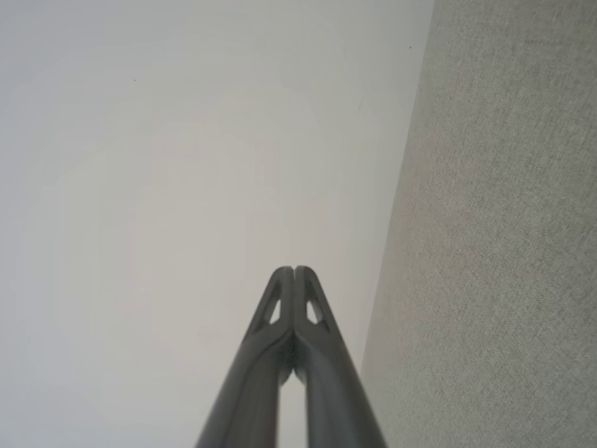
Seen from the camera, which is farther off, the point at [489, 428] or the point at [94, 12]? Probably the point at [94, 12].
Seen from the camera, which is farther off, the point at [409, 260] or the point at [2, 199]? Probably the point at [2, 199].
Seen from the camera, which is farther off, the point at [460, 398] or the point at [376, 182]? Probably the point at [376, 182].
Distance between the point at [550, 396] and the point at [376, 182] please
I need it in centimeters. I'd say 47.1 cm.
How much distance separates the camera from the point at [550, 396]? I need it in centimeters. That's 17.2 cm.
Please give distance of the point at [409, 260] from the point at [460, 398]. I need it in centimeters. About 13.0 cm.
